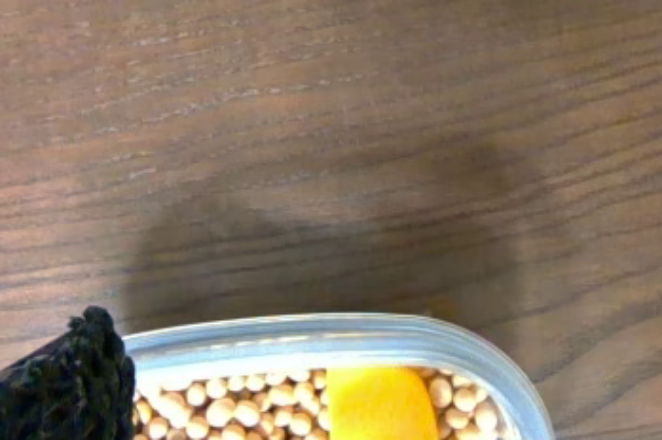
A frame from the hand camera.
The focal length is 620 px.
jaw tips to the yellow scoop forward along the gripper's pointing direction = 2 inches.
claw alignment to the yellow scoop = Left: 0 inches, then down: 3 inches.
